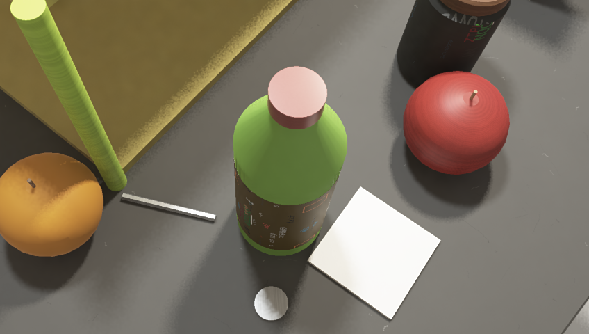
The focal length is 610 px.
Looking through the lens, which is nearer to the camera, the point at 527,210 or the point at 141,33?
the point at 527,210

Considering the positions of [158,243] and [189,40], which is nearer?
[158,243]

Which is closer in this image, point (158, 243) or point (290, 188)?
point (290, 188)

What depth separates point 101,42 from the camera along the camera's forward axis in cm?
51.7

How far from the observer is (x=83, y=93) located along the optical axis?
1.154 feet

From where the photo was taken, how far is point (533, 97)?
1.759 feet

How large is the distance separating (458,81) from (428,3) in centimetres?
6.1

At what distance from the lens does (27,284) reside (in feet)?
1.441

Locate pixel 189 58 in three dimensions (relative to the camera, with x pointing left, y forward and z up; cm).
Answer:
(8.9, 51.6, 9.2)

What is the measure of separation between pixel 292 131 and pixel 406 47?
224mm

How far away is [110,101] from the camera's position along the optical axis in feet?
1.621

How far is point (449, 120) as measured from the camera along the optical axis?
44.0 centimetres

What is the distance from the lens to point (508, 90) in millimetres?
538

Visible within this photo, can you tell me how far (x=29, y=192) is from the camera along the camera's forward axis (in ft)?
1.303

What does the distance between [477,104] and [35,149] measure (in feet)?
1.126

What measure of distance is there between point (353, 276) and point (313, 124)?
172 mm

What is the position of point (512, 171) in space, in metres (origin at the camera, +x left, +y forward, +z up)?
(-0.181, 0.505, -0.004)
